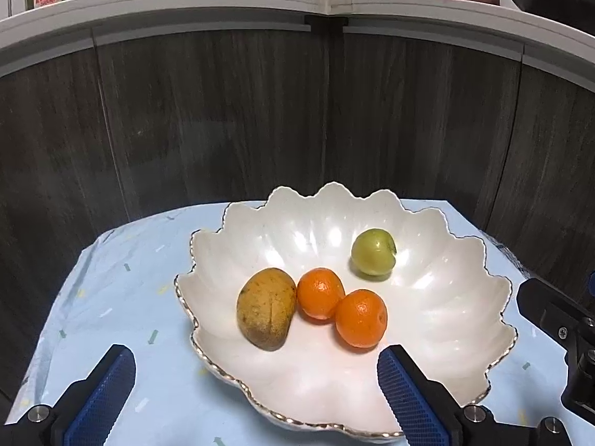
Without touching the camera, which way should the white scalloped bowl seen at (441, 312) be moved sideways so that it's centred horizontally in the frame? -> left
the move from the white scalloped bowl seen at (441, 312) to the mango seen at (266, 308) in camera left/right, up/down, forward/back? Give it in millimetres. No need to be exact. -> left 169 millimetres, up 12 millimetres and back 14 millimetres
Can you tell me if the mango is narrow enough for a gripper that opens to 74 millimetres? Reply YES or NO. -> YES
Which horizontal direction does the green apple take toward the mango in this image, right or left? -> left
